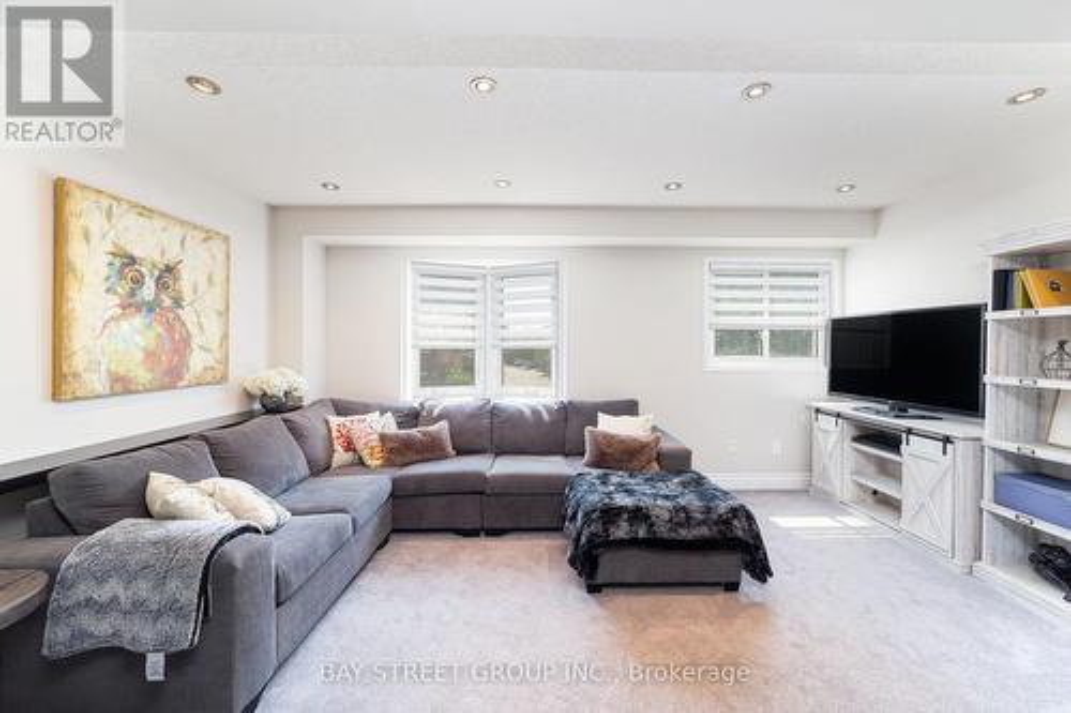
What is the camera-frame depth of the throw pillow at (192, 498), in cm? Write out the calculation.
Edge pixels: (149, 513), (233, 516)
True size across the view ≈ 36.0 cm
Apparent size = √((233 - 149)² + (516 - 513)²) = 84 px
Focal length ≈ 440 px
Distance = focal length × true size / apparent size = 440 × 36.0 / 84 = 188.6 cm
